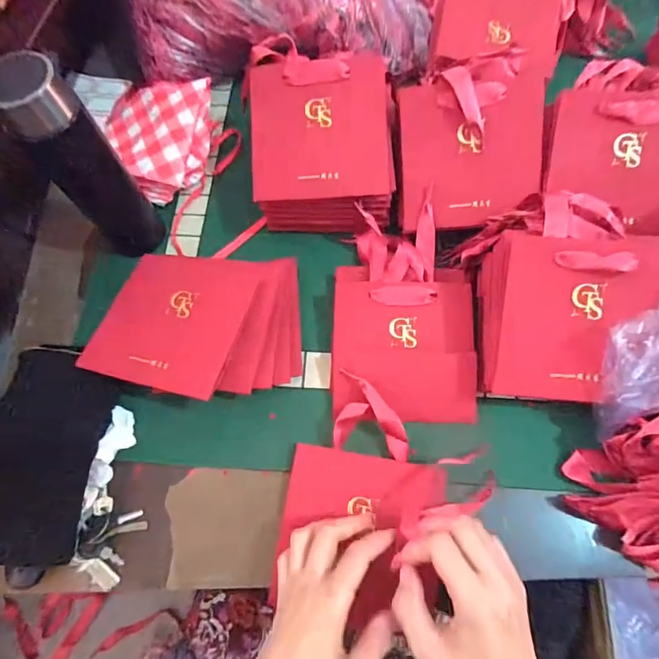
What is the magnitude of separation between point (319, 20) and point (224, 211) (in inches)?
10.07

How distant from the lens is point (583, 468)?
14.84 inches

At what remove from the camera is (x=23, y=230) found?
46.7cm

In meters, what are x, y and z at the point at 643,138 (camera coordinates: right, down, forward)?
(0.305, -0.185, 0.400)

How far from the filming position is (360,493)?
382 millimetres

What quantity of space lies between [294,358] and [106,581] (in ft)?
0.86

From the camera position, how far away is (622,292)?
0.35 m

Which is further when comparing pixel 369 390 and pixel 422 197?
pixel 422 197

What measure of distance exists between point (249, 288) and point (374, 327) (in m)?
0.13

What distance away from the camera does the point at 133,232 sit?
0.48m

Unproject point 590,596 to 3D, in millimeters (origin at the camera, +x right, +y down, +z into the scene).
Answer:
(273, 280, 433)

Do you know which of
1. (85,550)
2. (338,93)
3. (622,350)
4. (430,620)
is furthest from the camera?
(338,93)

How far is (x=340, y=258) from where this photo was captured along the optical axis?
1.609ft

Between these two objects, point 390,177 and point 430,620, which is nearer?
point 430,620

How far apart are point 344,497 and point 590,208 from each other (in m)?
0.34

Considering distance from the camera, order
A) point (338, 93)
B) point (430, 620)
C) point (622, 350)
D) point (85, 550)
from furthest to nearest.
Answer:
point (338, 93) > point (85, 550) > point (622, 350) > point (430, 620)

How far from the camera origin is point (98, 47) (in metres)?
0.59

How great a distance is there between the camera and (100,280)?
0.49 m

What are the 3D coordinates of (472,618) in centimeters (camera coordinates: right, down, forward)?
(9.3, 18.6, 26.7)

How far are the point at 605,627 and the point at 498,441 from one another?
213 mm

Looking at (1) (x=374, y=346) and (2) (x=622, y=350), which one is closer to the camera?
(2) (x=622, y=350)

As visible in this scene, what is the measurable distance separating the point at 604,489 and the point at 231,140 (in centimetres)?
57.7

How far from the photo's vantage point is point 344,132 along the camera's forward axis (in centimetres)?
42.4
